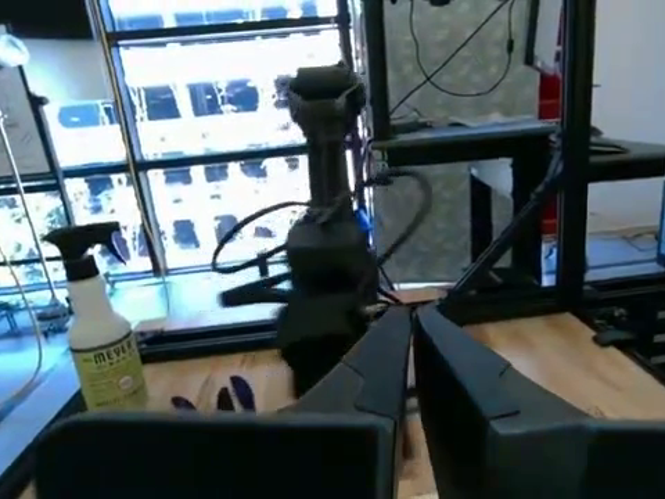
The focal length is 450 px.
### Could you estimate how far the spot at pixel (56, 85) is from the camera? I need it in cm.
Around 307.4 centimeters.

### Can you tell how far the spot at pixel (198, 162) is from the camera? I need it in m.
That's 3.248 meters.

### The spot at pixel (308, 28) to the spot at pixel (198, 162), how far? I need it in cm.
Around 118.0 centimeters, point to point.

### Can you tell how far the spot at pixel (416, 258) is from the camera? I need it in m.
It's 2.142 meters away.

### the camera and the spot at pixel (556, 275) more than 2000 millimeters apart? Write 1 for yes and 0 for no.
0

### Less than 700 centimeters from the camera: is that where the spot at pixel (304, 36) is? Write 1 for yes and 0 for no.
1

